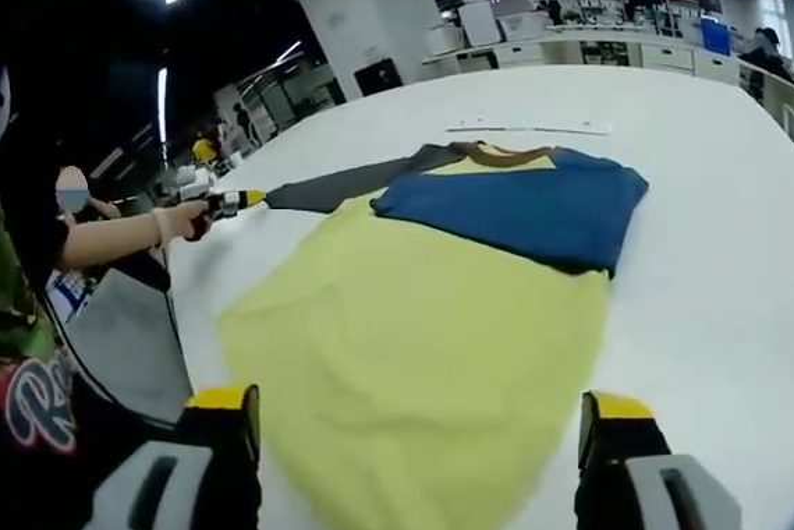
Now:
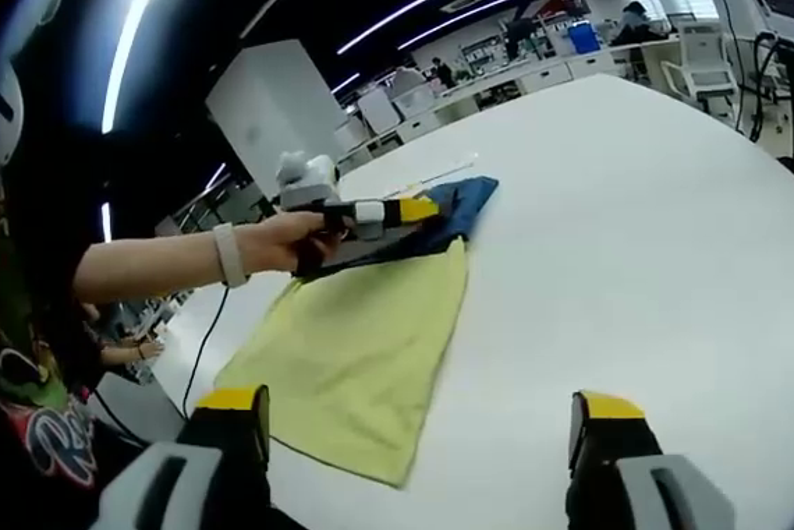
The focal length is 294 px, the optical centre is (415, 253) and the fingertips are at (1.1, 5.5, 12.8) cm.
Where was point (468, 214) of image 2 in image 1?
[617, 231]
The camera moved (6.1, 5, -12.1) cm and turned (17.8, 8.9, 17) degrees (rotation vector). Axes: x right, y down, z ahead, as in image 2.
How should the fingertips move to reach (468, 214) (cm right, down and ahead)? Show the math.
Same point in image 1: (617, 231)
Lens distortion: too large to triangulate
Depth by eye ≈ 33.3 cm
Right of the camera ≈ 6.2 cm
Down from the camera ≈ -4.6 cm
Offset = (right, down, depth) - fingertips = (6.2, -4.6, 33.3) - (1.1, 5.5, 12.8) = (5.1, -10.1, 20.5) cm
Between the fingers? no
